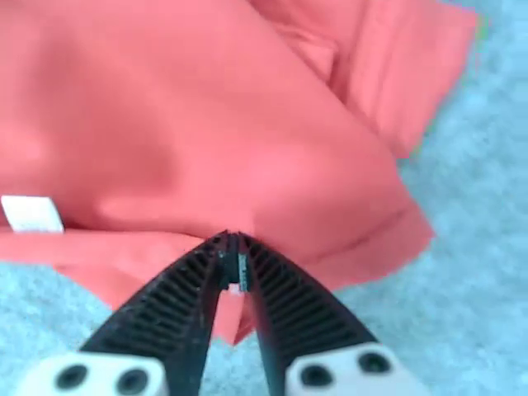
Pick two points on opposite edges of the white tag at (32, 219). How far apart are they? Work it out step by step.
Actual size ≈ 1.5 cm
Opposite edges: (32, 196), (32, 232)
Apparent size = 232 - 196 = 36 px
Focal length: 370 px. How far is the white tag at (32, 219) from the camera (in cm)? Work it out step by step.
Distance = focal length * actual size / apparent size = 370 * 1.5 / 36 = 15.4 cm
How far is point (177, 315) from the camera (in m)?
0.092
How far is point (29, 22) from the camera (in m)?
0.130
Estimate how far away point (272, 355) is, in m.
0.085
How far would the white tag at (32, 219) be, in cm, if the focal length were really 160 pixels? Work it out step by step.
Distance = focal length * actual size / apparent size = 160 * 1.5 / 36 = 6.7 cm
